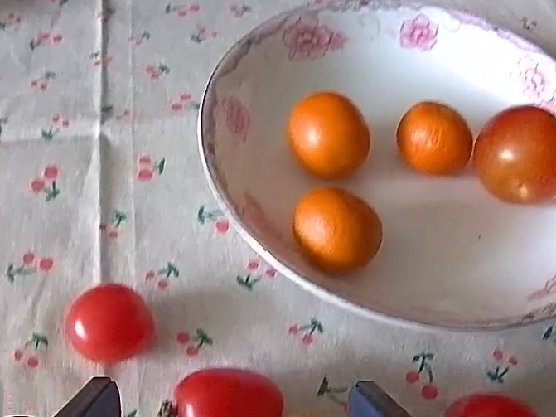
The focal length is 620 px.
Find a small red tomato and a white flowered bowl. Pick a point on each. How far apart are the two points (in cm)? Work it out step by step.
Small red tomato: at (223, 407), depth ~ 18.1 cm
White flowered bowl: at (462, 261), depth ~ 23.0 cm
Gap in the image plane ~ 10.1 cm
Depth gap = 23.0 - 18.1 = 4.9 cm
Distance = sqrt(gap in the image plane**2 + depth gap**2) = sqrt(10.1**2 + 4.9**2) = 11.2 cm
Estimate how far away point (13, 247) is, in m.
0.24
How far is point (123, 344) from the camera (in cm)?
20.2
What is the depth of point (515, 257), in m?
0.23
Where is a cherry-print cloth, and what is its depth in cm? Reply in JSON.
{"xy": [12, 160], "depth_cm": 26.3}
